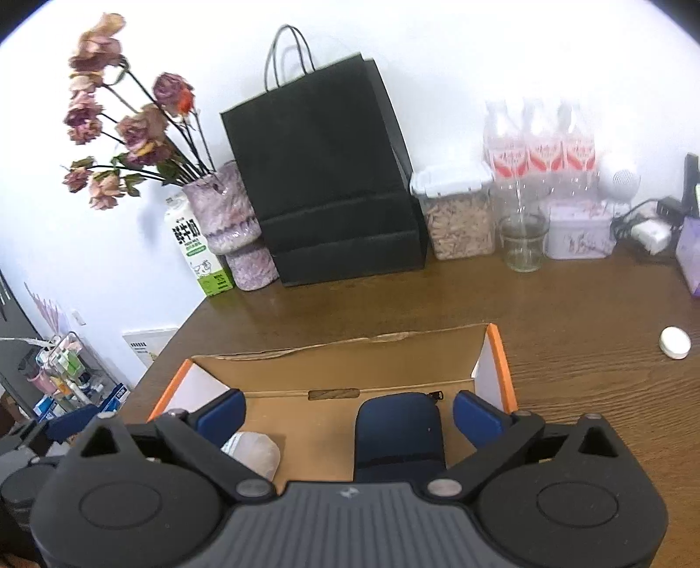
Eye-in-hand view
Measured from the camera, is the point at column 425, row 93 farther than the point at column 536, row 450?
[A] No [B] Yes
B
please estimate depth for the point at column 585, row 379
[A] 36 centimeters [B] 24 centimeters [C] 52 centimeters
B
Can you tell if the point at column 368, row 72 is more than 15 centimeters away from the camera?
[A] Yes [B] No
A
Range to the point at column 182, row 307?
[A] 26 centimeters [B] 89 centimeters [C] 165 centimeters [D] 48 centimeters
B
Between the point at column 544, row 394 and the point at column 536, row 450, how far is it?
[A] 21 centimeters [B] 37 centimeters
A
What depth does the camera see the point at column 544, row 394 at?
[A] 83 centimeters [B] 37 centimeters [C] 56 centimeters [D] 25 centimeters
D
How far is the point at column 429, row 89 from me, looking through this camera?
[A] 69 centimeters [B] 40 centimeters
B
